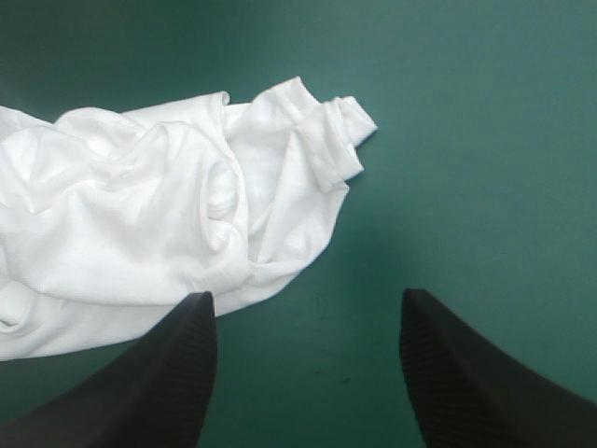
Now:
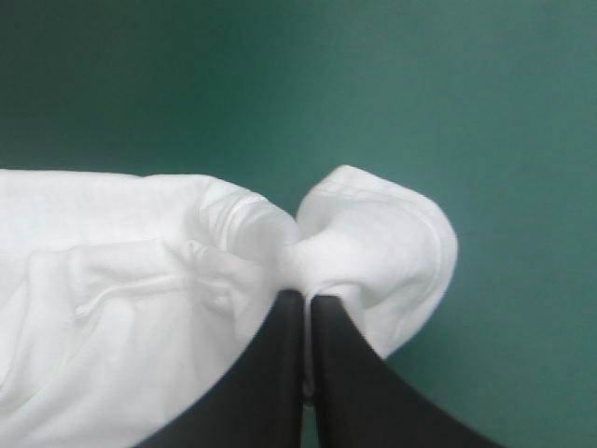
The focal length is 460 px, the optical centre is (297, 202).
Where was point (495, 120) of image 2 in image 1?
out of view
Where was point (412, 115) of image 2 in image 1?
out of view
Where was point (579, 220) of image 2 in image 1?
out of view
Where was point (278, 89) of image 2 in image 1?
out of view
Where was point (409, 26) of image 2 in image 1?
out of view
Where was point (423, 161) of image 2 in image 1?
out of view
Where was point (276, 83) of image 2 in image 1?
out of view
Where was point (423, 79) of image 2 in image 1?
out of view
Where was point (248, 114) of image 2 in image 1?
out of view
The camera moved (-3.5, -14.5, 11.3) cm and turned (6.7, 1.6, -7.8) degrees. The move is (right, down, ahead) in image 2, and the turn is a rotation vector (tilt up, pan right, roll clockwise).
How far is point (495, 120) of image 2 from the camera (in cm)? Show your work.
In image 1: out of view, so can't triangulate
Depth ≈ 22.1 cm
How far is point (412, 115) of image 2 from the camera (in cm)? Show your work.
In image 1: out of view, so can't triangulate
Depth ≈ 22.5 cm
